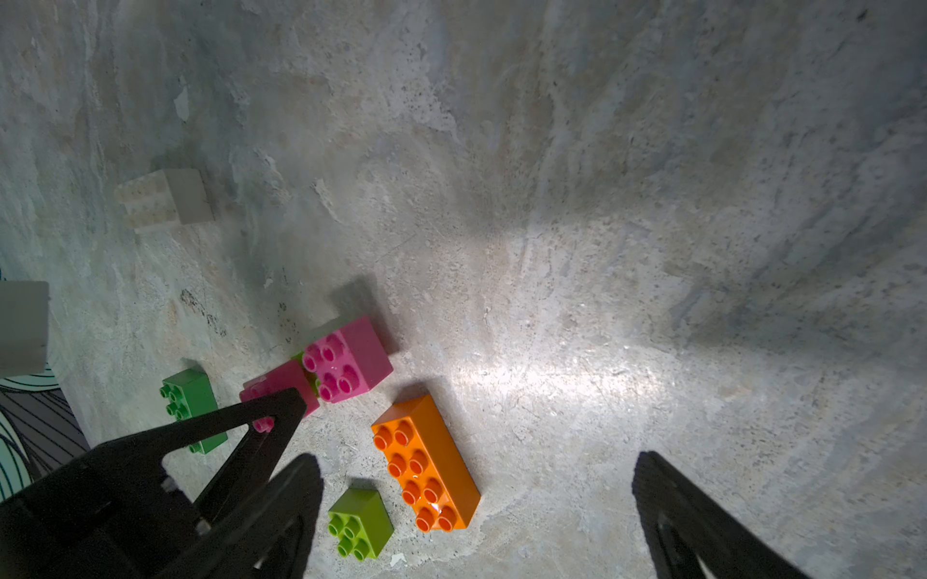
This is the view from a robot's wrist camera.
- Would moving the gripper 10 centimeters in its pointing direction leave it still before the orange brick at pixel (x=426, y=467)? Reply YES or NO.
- NO
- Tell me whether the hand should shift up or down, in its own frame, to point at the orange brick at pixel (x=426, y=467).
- down
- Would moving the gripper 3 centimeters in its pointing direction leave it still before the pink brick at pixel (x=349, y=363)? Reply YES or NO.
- YES
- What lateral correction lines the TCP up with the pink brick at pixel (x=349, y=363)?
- left by 6 centimeters
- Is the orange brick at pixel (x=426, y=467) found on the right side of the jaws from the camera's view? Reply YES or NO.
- NO
